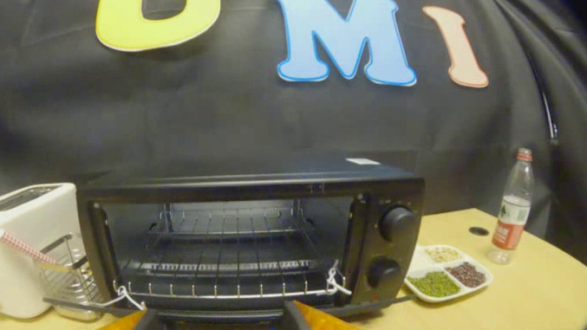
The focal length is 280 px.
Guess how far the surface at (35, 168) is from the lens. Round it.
about 44 cm
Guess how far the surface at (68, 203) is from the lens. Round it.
about 32 cm
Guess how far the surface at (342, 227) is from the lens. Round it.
about 29 cm
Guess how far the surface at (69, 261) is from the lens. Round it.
about 29 cm
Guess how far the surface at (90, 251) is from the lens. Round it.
about 21 cm
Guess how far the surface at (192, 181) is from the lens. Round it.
about 23 cm
